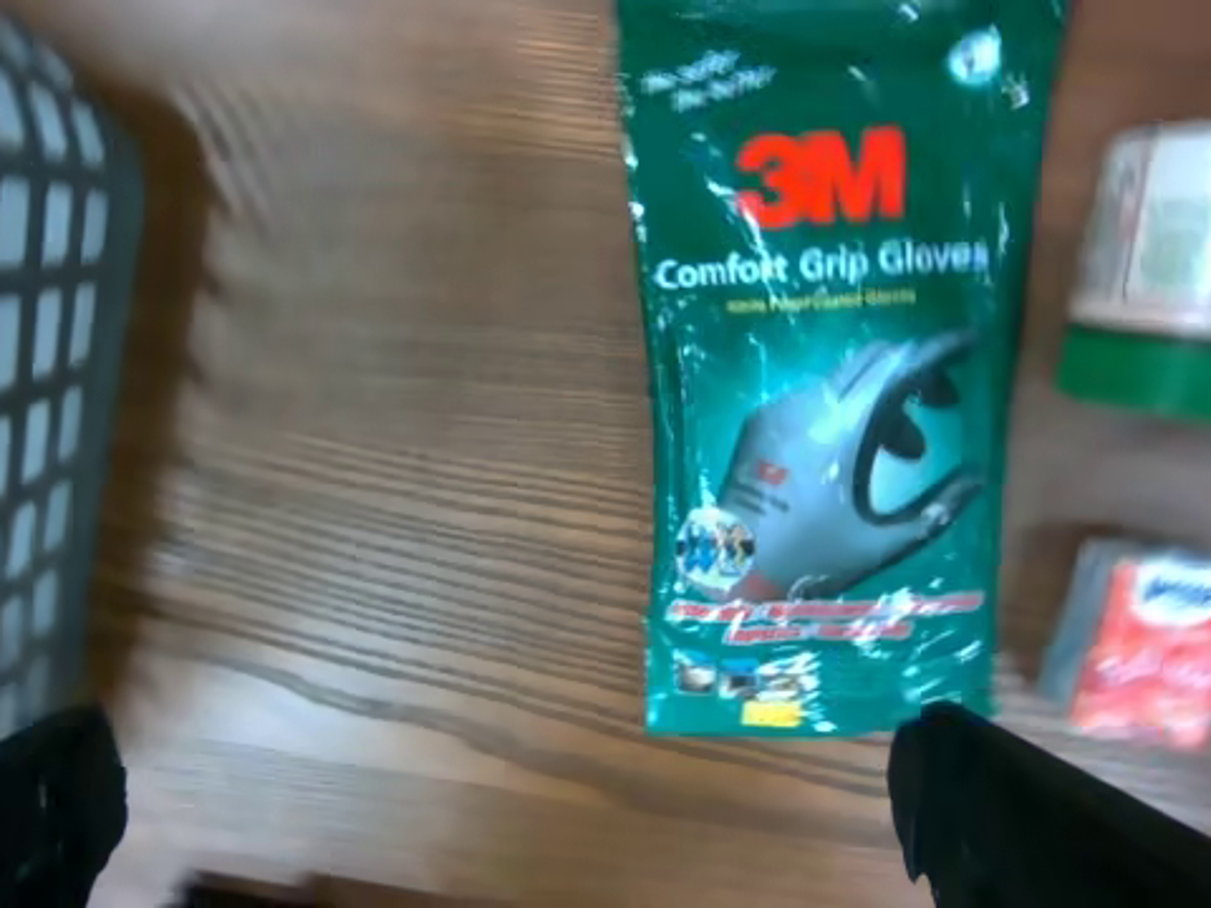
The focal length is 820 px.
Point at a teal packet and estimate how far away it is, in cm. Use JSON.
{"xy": [833, 117], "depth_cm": 27.1}
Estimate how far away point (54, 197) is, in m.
0.24
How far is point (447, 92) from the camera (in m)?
0.30
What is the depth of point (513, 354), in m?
0.32
